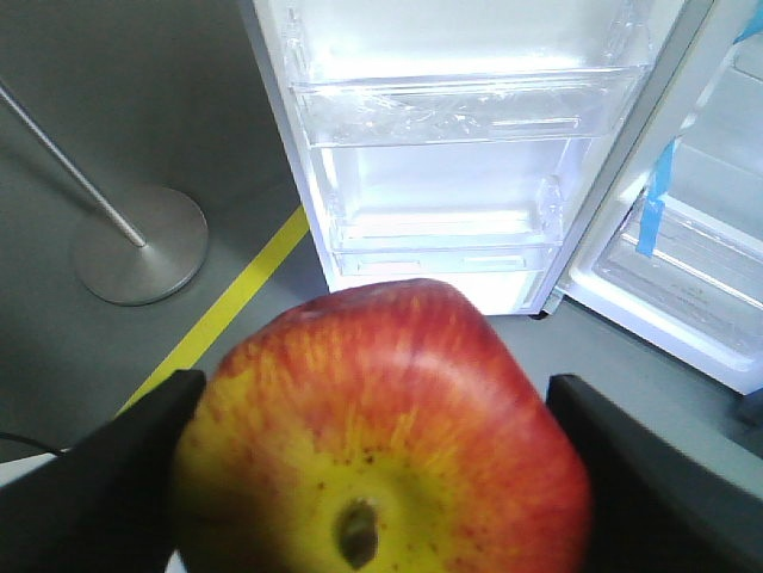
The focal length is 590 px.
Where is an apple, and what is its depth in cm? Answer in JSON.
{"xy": [372, 435], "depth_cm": 8.8}
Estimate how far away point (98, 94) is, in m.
1.49
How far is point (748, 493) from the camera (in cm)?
8.0
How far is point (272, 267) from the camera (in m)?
1.25
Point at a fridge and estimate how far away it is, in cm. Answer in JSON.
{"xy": [526, 154], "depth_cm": 66.1}
